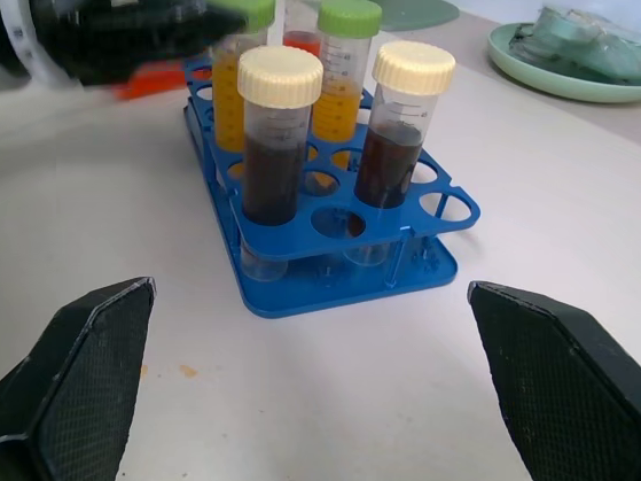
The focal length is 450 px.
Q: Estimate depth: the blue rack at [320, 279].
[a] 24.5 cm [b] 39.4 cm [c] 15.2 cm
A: [a] 24.5 cm
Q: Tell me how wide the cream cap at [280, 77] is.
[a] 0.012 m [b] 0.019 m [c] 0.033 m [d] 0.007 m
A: [c] 0.033 m
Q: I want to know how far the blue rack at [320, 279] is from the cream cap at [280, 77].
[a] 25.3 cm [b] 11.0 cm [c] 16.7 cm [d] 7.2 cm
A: [b] 11.0 cm
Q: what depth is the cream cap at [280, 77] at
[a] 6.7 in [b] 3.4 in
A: [a] 6.7 in
